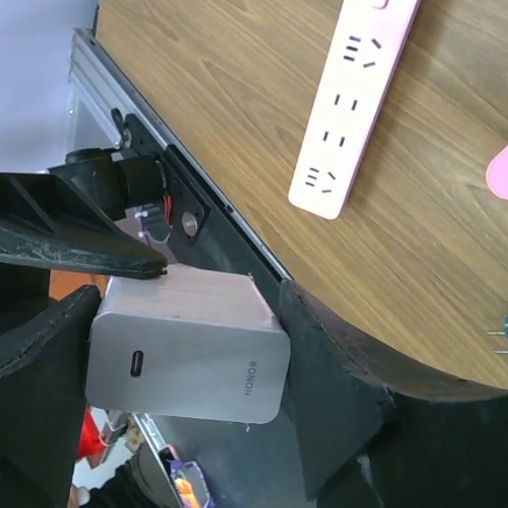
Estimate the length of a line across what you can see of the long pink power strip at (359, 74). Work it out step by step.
Real span ~ 4.4 cm
Edge pixels: (327, 63), (388, 85)
Span in pixels = sqrt((388 - 327)**2 + (85 - 63)**2) = 65 px
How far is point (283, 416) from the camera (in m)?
0.523
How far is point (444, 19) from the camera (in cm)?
28.6
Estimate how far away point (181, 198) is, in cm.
57.3
